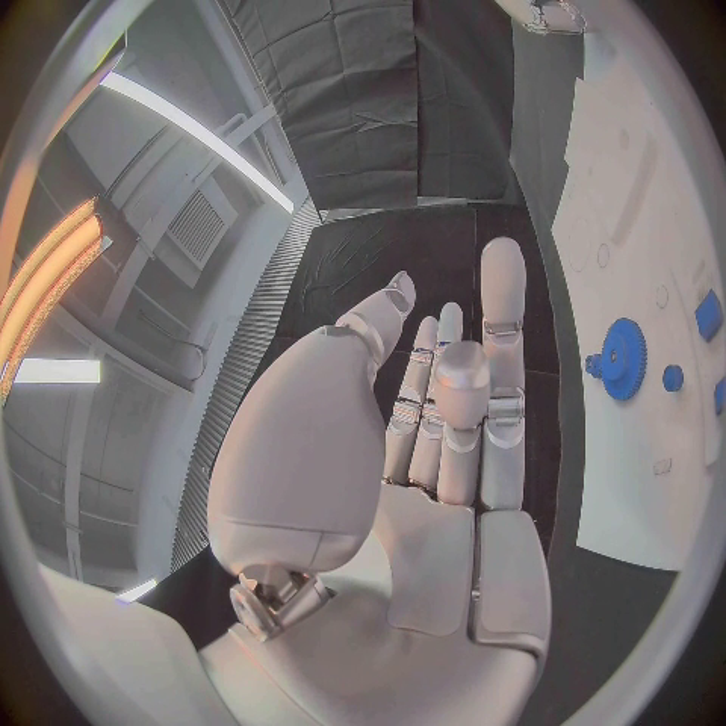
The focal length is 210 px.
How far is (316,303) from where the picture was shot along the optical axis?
3.593ft

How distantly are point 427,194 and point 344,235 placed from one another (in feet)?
2.08

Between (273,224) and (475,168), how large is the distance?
1837 mm

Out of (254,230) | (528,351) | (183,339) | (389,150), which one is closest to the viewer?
(528,351)

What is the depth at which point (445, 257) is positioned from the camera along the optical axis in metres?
0.97

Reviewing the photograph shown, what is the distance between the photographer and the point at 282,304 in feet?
4.06

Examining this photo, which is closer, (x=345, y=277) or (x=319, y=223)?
(x=345, y=277)

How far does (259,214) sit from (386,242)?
1.79 metres

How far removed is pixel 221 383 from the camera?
46.56 inches

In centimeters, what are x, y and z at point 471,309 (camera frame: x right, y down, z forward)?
(46.4, -20.4, 83.0)

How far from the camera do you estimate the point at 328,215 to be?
144.2 centimetres

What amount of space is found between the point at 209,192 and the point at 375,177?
1.54m

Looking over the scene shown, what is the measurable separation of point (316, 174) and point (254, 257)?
0.85m

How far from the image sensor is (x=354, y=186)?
1.20 m

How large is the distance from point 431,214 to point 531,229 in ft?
2.08

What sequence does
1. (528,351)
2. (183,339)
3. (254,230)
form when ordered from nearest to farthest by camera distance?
(528,351)
(183,339)
(254,230)

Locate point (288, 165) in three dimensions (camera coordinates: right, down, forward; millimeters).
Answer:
(-1060, -2163, 2135)

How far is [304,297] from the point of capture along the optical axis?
114.3cm

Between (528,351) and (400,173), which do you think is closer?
(528,351)

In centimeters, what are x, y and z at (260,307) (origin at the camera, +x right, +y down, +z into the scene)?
(-74.9, -33.2, 131.1)

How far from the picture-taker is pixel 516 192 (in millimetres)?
970

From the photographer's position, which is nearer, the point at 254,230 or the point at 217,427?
the point at 217,427

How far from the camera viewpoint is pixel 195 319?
1.44 metres
